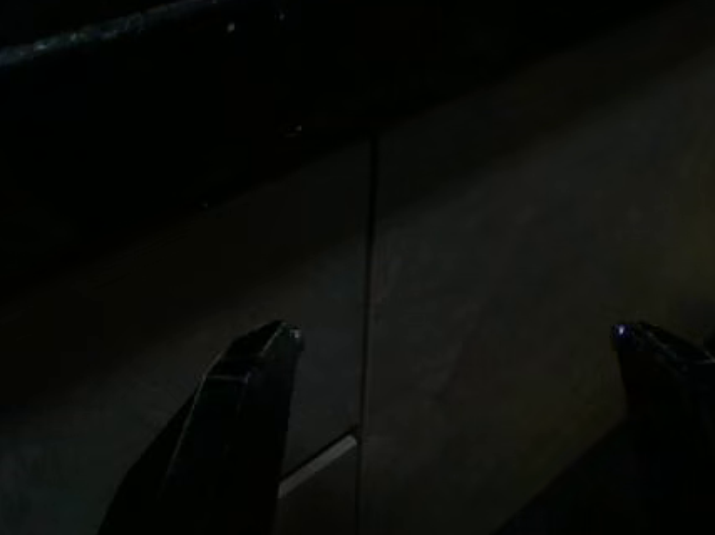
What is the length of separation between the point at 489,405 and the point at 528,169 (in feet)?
0.68

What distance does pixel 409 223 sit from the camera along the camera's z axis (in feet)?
0.79

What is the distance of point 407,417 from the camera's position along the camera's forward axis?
13.92 inches

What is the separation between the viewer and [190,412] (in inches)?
3.51

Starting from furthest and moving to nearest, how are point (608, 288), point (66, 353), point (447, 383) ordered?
1. point (608, 288)
2. point (447, 383)
3. point (66, 353)

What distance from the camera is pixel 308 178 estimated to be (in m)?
0.19

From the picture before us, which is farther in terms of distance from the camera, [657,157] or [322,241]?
[657,157]

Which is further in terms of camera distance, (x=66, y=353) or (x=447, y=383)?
(x=447, y=383)

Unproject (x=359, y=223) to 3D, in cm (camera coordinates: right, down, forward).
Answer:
(0.1, -1.4, 22.0)

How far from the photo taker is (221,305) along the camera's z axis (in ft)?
0.66

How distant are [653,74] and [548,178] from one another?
0.231 feet

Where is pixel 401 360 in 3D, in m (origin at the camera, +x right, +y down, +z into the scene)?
(0.020, 0.041, 0.304)

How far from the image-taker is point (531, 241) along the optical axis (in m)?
0.32

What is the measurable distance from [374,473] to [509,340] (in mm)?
106

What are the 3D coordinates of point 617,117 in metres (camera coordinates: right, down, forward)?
(0.116, -0.067, 0.297)

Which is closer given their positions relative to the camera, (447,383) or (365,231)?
(365,231)

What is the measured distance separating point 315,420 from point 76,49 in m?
0.20

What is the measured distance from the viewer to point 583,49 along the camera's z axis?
24.6 centimetres

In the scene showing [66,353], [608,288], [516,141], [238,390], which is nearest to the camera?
[238,390]

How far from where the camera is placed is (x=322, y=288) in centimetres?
23.0

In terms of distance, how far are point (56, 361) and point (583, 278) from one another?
1.013ft

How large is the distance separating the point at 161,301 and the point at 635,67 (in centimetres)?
21.6

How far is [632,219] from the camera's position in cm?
39.7
